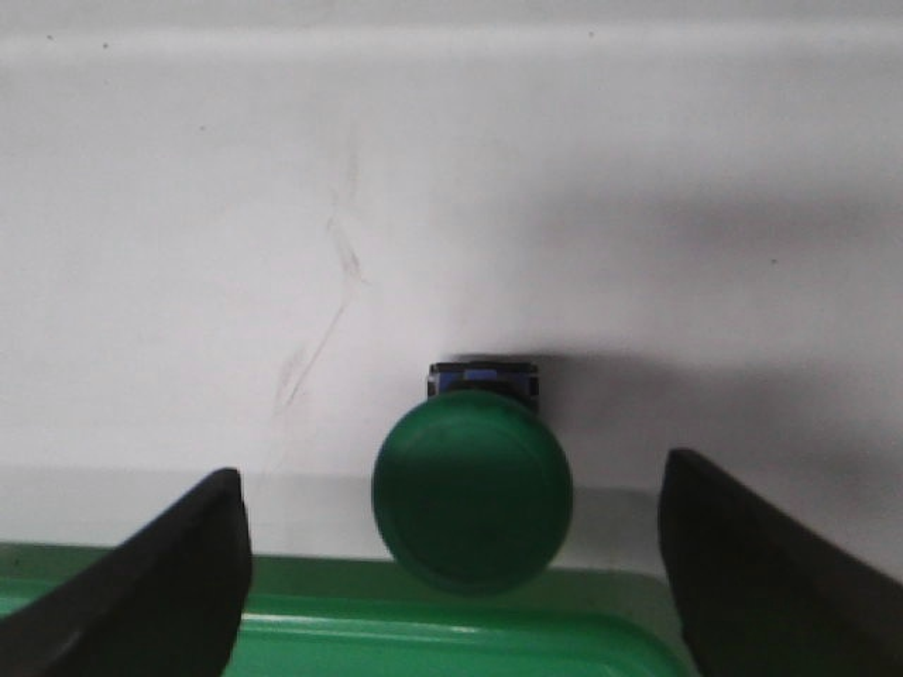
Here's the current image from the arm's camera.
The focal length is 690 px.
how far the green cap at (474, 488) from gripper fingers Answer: 16 mm
